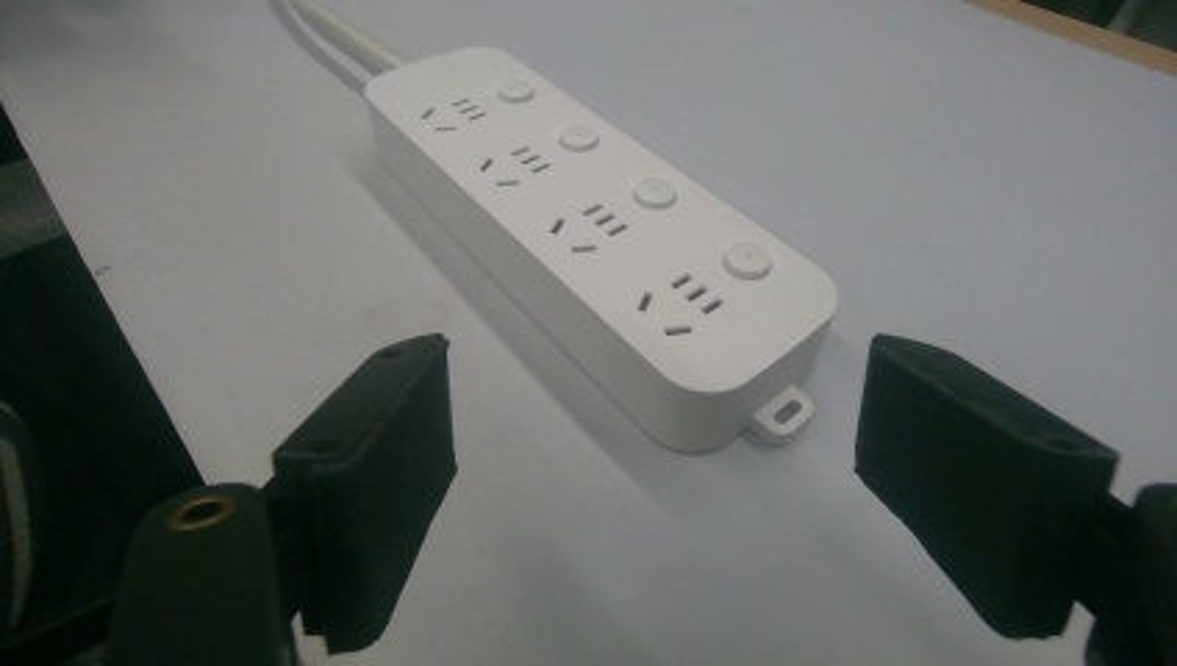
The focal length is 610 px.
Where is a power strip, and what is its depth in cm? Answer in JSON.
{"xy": [681, 301], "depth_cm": 17.5}
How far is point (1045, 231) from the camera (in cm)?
25.4
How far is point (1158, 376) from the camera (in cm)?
20.6
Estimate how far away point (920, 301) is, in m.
0.22
